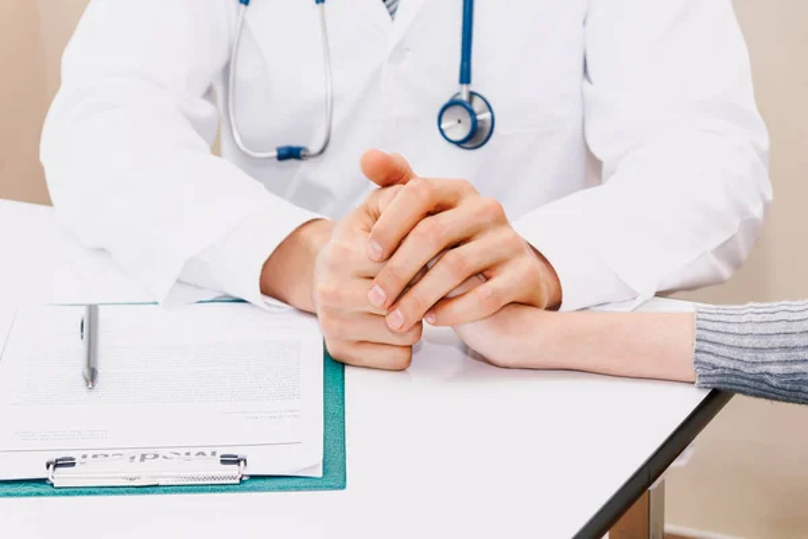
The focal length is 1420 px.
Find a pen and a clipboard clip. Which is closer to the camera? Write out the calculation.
Pen: pixel (89, 344), depth ≈ 93.2 cm
Clipboard clip: pixel (146, 476), depth ≈ 81.5 cm
Comparison: 81.5 < 93.2
Closer to the camera: clipboard clip
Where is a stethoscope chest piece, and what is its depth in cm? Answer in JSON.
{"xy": [466, 120], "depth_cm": 123.1}
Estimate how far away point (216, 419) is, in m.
0.86
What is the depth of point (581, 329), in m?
0.95
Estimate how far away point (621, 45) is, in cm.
120.4
